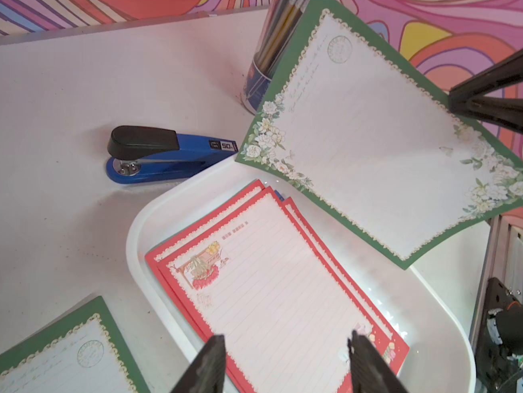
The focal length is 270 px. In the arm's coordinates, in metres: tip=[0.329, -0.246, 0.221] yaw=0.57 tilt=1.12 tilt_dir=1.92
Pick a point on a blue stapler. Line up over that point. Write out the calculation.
Blue stapler: at (158, 154)
Going straight down, the gripper lands at: (193, 378)
Gap right in the image ≈ -0.082 m
Gap up in the image ≈ 0.195 m
Image right, in the arm's axes = (cos(yaw), sin(yaw)) = (cos(0.57), sin(0.57)) = (0.842, 0.540)
Image up, in the arm's axes = (-sin(yaw), cos(yaw)) = (-0.540, 0.842)
Move = gap right × image right + gap up × image up = -0.082 × (0.842, 0.540) + 0.195 × (-0.540, 0.842) = (-0.174, 0.120) m
New position = tip + move = (0.329, -0.246) + (-0.174, 0.120) = (0.155, -0.126) m
Distance to move = √((-0.174)² + 0.120²) = 0.211 m
Already lined up (within 0.02 m)? 0.211 ≥ 0.02, so no
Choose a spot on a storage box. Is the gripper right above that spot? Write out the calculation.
Storage box: at (437, 316)
Going straight down, the gripper lands at: (193, 378)
Gap right in the image ≈ 0.275 m
Gap up in the image ≈ 0.064 m
Image right, in the arm's axes = (cos(yaw), sin(yaw)) = (cos(0.57), sin(0.57)) = (0.842, 0.540)
Image up, in the arm's axes = (-sin(yaw), cos(yaw)) = (-0.540, 0.842)
Move = gap right × image right + gap up × image up = 0.275 × (0.842, 0.540) + 0.064 × (-0.540, 0.842) = (0.197, 0.202) m
New position = tip + move = (0.329, -0.246) + (0.197, 0.202) = (0.526, -0.044) m
Distance to move = √(0.197² + 0.202²) = 0.282 m
Lined up (within 0.02 m)? 0.282 ≥ 0.02, so no
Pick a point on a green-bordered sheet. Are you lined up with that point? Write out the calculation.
Green-bordered sheet: at (379, 137)
Going straight down, the gripper lands at: (193, 378)
Gap right in the image ≈ 0.106 m
Gap up in the image ≈ 0.171 m
Image right, in the arm's axes = (cos(yaw), sin(yaw)) = (cos(0.57), sin(0.57)) = (0.842, 0.540)
Image up, in the arm's axes = (-sin(yaw), cos(yaw)) = (-0.540, 0.842)
Move = gap right × image right + gap up × image up = 0.106 × (0.842, 0.540) + 0.171 × (-0.540, 0.842) = (-0.003, 0.201) m
New position = tip + move = (0.329, -0.246) + (-0.003, 0.201) = (0.326, -0.045) m
Distance to move = √((-0.003)² + 0.201²) = 0.201 m
Lined up (within 0.02 m)? 0.201 ≥ 0.02, so no
